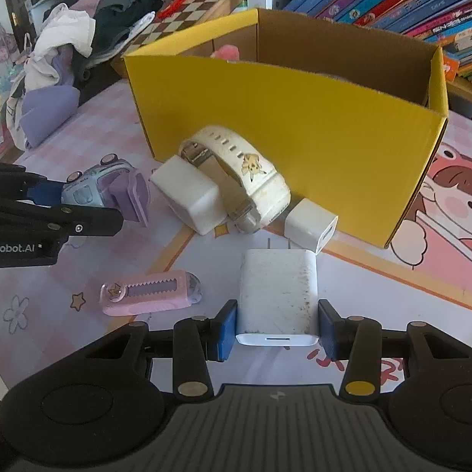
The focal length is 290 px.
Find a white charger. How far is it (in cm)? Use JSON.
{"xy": [278, 295], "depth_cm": 13.2}
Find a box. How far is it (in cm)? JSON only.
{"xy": [305, 110], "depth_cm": 15.0}
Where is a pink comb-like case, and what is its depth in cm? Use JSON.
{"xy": [150, 293], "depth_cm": 17.1}
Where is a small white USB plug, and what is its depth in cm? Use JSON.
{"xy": [310, 225], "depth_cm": 19.1}
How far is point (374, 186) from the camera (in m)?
0.168
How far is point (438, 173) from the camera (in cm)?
26.6
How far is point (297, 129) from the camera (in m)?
0.163
